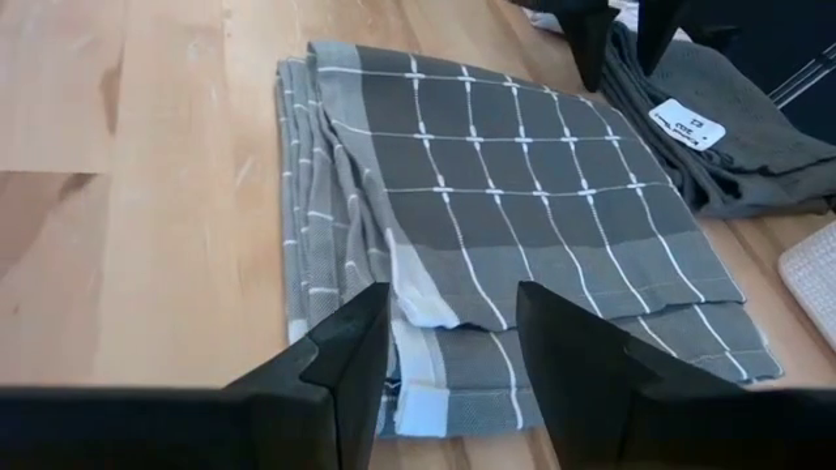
> Relative to my gripper, is the cloth @ x=474, y=182 on the left or the right?
A) left B) right
B)
> how far ahead of the gripper tips is the fabric @ x=544, y=20 along its axis
A) 52.6 cm B) 33.5 cm
B)
> fingers -> the white tag @ x=686, y=125: lateral, vertical, depth?
A) 19.2 cm left, 2.3 cm down and 23.3 cm forward B) 19.2 cm left, 2.3 cm up and 23.3 cm forward C) 19.2 cm right, 2.3 cm up and 23.3 cm forward D) 19.2 cm right, 2.3 cm down and 23.3 cm forward
C)
> distance left right from fingers to the fabric @ x=544, y=20?
A) 10.3 cm left B) 10.3 cm right
B)
> How far off is the cloth @ x=474, y=182 from whoever took this picture?
A) 15.0 cm B) 21.8 cm
B)
